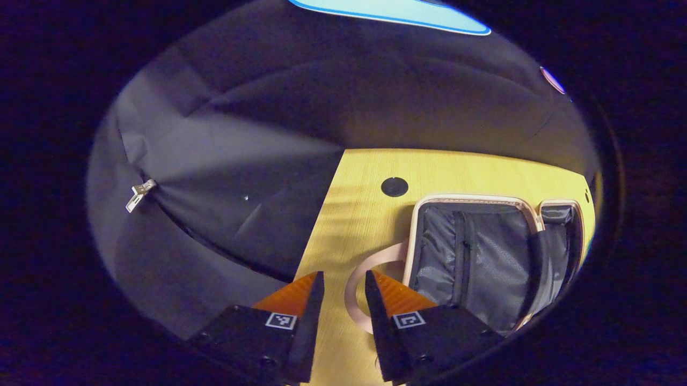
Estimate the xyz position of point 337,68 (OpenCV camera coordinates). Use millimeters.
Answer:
(-6, -190, 165)

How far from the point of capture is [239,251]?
1.401ft

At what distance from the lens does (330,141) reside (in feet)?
1.080

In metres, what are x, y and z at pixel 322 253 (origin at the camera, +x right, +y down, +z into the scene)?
(-0.032, 0.105, 0.264)

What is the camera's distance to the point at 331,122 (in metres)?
0.273

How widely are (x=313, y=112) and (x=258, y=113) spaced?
101 millimetres

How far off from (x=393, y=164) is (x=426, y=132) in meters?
0.099

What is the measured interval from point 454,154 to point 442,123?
0.105 m

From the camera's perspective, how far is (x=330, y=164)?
1.270 ft

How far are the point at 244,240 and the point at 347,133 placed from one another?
425 millimetres

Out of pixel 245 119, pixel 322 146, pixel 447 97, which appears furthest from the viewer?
pixel 322 146

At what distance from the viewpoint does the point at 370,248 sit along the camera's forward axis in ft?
0.819

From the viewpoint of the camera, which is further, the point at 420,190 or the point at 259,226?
the point at 259,226

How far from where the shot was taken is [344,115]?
0.254 m

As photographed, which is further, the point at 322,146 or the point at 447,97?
the point at 322,146

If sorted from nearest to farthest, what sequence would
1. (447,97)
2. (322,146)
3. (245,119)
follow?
(447,97), (245,119), (322,146)

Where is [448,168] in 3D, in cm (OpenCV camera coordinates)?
(21.1, -6.3, 29.1)

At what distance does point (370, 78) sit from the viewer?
0.580ft

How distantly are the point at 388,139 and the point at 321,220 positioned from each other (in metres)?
0.211

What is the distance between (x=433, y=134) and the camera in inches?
10.32

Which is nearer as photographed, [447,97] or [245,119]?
[447,97]

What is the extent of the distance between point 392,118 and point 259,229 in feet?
1.432

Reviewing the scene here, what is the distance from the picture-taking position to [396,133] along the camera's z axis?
281 millimetres
